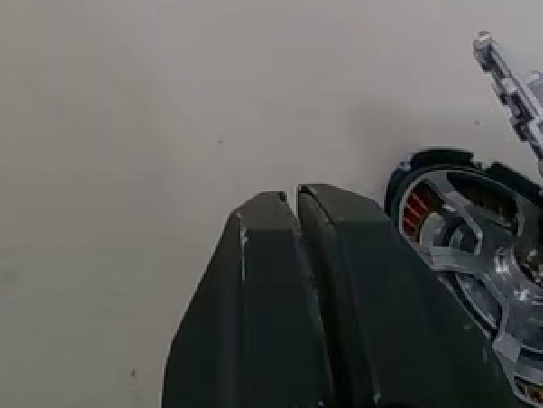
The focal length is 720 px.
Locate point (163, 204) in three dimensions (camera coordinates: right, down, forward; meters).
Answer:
(-0.028, 0.000, 0.180)

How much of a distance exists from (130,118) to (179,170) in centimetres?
2.0

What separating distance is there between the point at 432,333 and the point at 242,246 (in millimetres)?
22

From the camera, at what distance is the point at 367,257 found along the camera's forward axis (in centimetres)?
7.6

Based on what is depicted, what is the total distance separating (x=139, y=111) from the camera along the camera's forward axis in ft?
0.639

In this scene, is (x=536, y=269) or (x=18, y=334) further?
(x=536, y=269)

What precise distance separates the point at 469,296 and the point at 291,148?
0.067 meters

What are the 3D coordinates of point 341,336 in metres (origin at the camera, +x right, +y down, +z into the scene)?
(0.006, 0.012, 0.069)

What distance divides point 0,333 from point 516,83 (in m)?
0.141

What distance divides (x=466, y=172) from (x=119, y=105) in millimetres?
99

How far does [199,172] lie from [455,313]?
0.416 ft

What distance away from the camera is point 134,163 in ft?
0.601

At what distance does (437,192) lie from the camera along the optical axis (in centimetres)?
20.2

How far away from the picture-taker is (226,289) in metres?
0.075

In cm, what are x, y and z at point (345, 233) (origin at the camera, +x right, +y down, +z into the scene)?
(0.8, 0.3, 7.9)

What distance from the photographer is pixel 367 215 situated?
0.275ft

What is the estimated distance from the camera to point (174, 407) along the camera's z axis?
6.6 centimetres

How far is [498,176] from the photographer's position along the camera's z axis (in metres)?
0.210

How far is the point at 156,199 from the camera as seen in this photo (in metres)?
0.180
